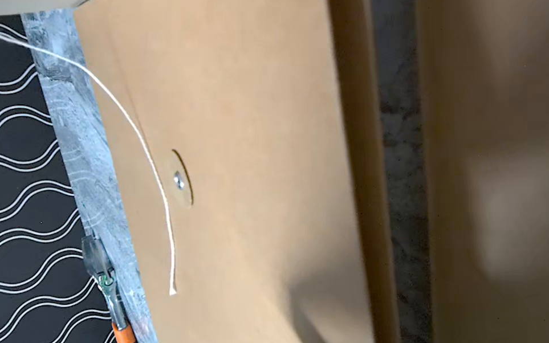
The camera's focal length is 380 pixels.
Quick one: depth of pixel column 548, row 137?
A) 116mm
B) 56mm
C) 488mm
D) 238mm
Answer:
B) 56mm
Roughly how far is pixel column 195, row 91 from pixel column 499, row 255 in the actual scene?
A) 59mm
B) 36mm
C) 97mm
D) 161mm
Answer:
C) 97mm
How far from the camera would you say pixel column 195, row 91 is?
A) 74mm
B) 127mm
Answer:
B) 127mm
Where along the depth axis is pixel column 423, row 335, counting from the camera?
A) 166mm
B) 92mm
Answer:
B) 92mm
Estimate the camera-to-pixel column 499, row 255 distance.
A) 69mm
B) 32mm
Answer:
A) 69mm
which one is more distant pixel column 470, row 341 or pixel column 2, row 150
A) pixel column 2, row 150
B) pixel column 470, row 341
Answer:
A) pixel column 2, row 150
